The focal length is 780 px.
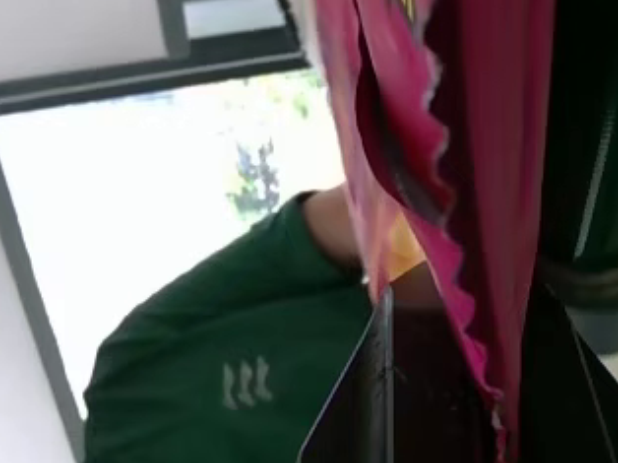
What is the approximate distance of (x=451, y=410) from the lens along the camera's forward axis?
0.065 metres

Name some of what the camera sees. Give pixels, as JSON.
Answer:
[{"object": "packet", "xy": [441, 46]}, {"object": "green shirt", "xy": [223, 436]}]

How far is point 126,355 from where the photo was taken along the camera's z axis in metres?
0.873

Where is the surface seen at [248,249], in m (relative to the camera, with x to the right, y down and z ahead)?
(-0.063, 0.019, 0.848)

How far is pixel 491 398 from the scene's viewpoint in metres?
0.066

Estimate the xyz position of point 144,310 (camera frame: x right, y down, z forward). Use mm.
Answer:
(-181, 88, 889)

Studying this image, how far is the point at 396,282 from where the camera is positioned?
7.6 cm

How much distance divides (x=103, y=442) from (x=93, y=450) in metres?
0.014

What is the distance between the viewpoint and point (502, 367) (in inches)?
2.61

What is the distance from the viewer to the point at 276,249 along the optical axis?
0.830 m

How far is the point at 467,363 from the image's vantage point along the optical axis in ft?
0.222

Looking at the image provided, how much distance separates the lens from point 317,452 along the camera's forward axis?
2.54 inches
